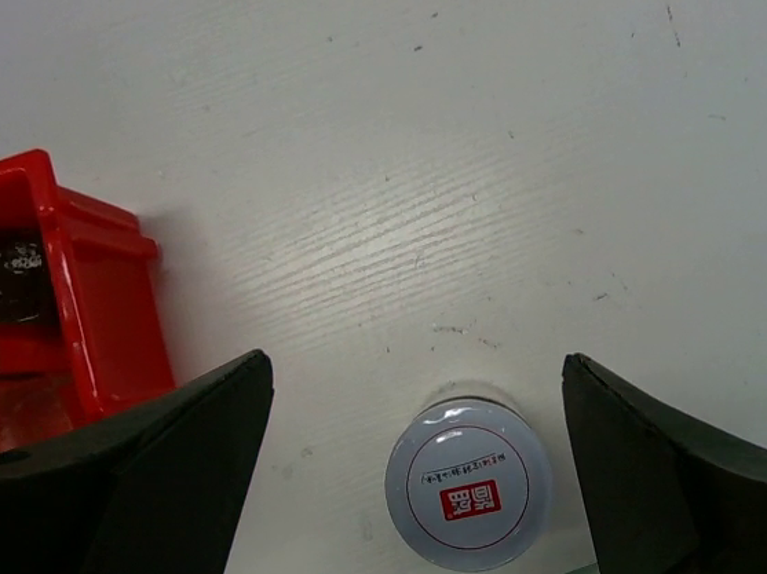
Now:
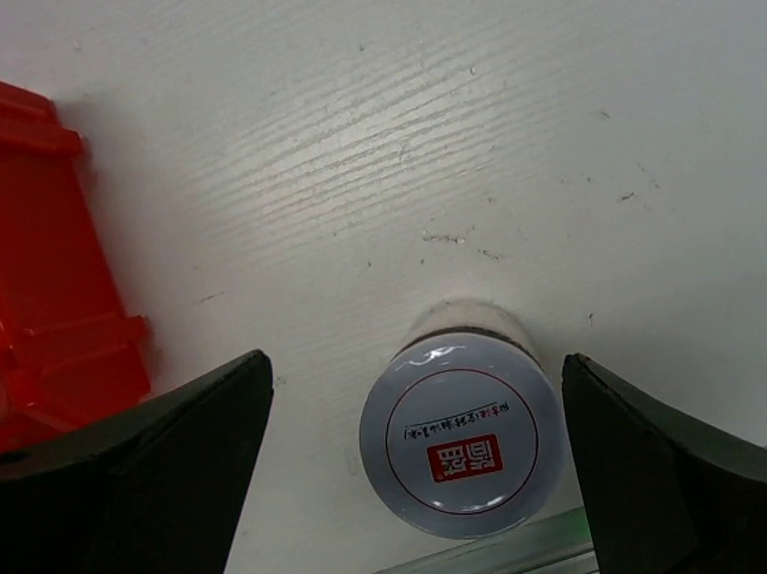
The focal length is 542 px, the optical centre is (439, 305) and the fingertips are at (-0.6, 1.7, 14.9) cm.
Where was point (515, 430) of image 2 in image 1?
[510, 476]
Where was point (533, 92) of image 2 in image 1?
[523, 214]
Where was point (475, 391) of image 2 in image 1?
[479, 443]
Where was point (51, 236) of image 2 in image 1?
[129, 322]
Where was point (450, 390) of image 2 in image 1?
[459, 442]
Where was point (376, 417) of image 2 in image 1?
[399, 466]
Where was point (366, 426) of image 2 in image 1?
[391, 473]
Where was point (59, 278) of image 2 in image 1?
[132, 357]
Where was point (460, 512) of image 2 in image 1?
[467, 547]
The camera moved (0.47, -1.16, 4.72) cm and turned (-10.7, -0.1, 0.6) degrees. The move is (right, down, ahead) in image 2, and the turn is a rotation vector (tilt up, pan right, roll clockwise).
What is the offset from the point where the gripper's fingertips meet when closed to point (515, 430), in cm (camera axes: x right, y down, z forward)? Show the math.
In image 1: (510, 476)
Lens distortion: small
Corrected for the turn = (510, 476) rotated by (10.7, 0.1, -0.6) degrees = (509, 369)
Shift in y = 369 - 430 = -61 px
Pixels from centre = 369 - 305 = 64 px
Depth = (focal length * move down - pixels from centre * move ahead) / shift = (542 * (-1.16) - 64 * 4.72) / (-61) = (-628.72 - 302.08) / (-61) = -930.8 / (-61) = 15.3 cm
Right of the camera = (x - centre x) * depth / focal length = (515 - 439) * 15.3 / 542 = 2.1 cm
Down from the camera = (y - centre y) * depth / focal length = (430 - 305) * 15.3 / 542 = 3.5 cm
Offset = (right, down, depth) - fingertips = (2.1, 3.5, 15.3) - (-0.6, 1.7, 14.9) = (2.7, 1.8, 0.4) cm
Between the fingers? maybe
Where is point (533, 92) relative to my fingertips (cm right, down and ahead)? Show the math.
In image 1: (523, 214)
Lens distortion: small, but the parallax is too slight for a reliable depth
Depth by eye ~ 23.5 cm
Right of the camera = (x - centre x) * depth / focal length = (533 - 439) * 23.5 / 542 = 4.1 cm
Down from the camera = (y - centre y) * depth / focal length = (92 - 305) * 23.5 / 542 = -9.2 cm
Offset = (right, down, depth) - fingertips = (4.1, -9.2, 23.5) - (-0.6, 1.7, 14.9) = (4.7, -10.9, 8.6) cm
Between the fingers? no
